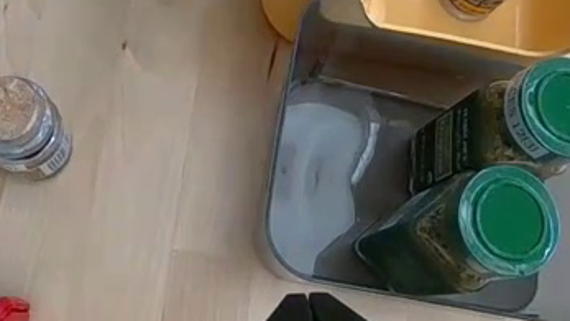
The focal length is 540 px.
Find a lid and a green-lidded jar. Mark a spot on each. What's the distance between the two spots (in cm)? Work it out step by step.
Lid: pixel (510, 214), depth ~ 21.4 cm
Green-lidded jar: pixel (468, 234), depth ~ 21.0 cm
Offset in the image plane ~ 2.0 cm
Depth offset = 21.4 - 21.0 = 0.4 cm
Straight-line distance = sqrt(offset in the image plane**2 + depth offset**2) = sqrt(2.0**2 + 0.4**2) = 2.0 cm
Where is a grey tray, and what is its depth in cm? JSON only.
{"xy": [378, 78], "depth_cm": 32.2}
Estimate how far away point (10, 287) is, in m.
0.29
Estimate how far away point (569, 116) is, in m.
0.22
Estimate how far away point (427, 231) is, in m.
0.23
